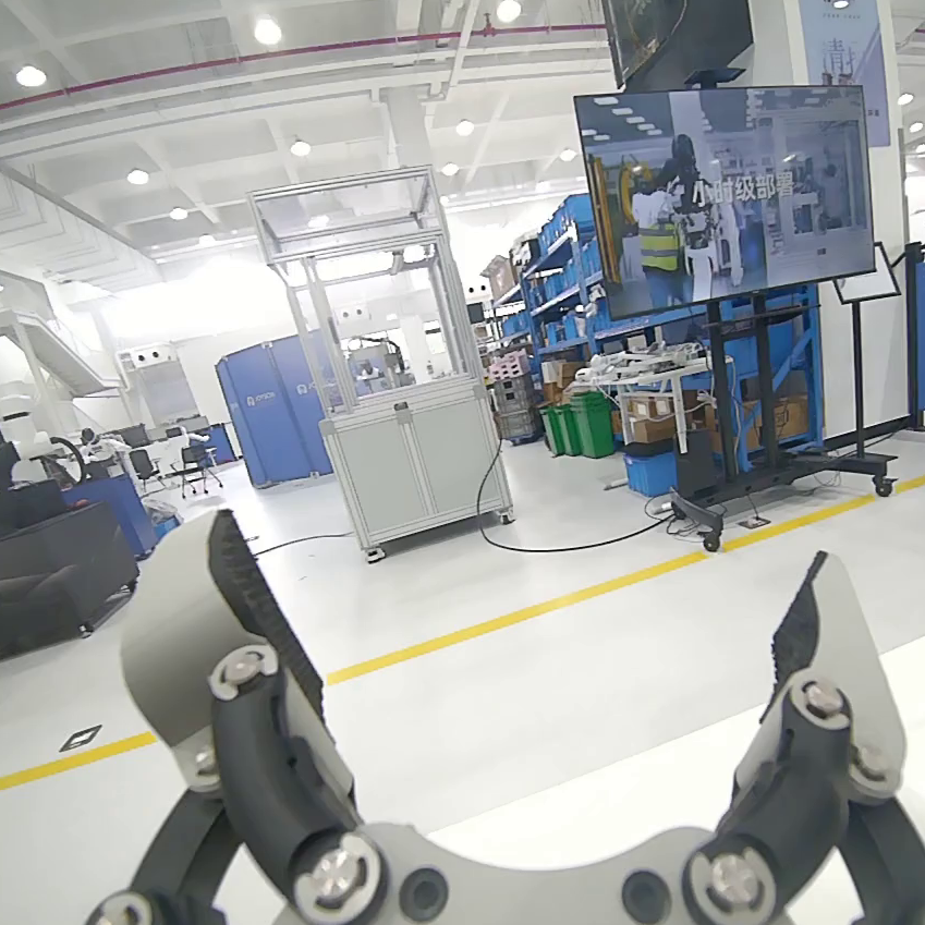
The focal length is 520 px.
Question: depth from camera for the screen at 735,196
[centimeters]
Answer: Roughly 214 centimeters from the viewpoint.

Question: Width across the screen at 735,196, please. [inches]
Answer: Somewhere near 31 inches.

